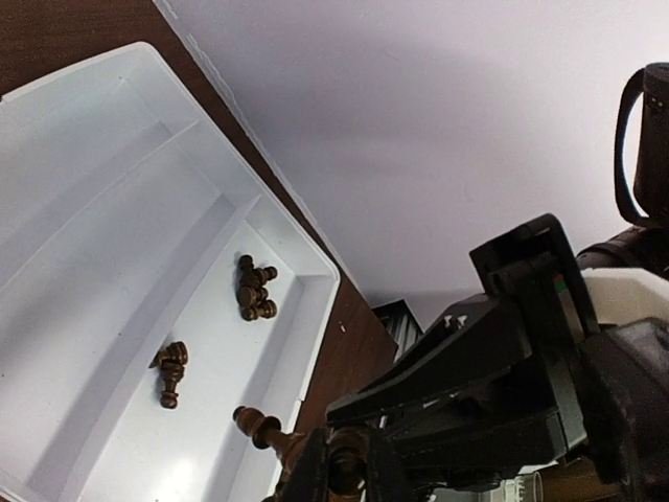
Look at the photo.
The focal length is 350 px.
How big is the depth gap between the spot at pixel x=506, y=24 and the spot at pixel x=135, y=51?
3.0 inches

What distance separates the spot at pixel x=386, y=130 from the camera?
14.8 inches

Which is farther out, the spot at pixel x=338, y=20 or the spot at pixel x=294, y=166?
the spot at pixel x=294, y=166

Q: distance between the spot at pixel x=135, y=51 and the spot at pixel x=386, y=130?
10.6 inches

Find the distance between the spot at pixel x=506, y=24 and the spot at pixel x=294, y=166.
11.7 inches

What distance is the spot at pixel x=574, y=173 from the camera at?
13.6 inches

